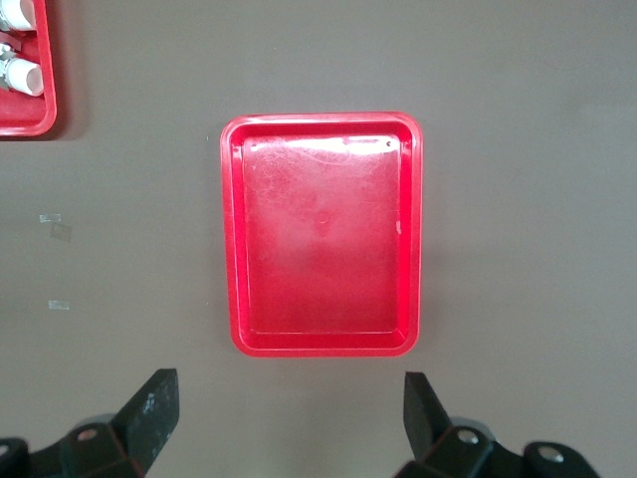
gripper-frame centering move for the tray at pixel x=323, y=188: 1.8cm to the right, 8.8cm up
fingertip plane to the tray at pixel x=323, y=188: 38.6cm
